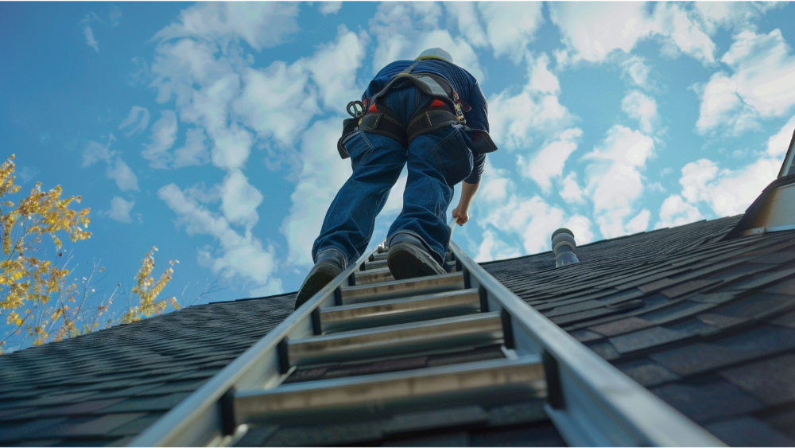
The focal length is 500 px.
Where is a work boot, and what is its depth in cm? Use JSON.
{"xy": [411, 259], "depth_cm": 120.8}
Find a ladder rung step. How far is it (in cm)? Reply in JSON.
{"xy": [393, 391], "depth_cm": 68.0}
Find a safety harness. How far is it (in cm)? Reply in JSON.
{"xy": [420, 118], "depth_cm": 153.7}
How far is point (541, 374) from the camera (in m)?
0.667
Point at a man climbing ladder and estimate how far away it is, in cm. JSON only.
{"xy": [431, 153], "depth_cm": 149.9}
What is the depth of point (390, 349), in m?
0.868
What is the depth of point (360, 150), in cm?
157.9
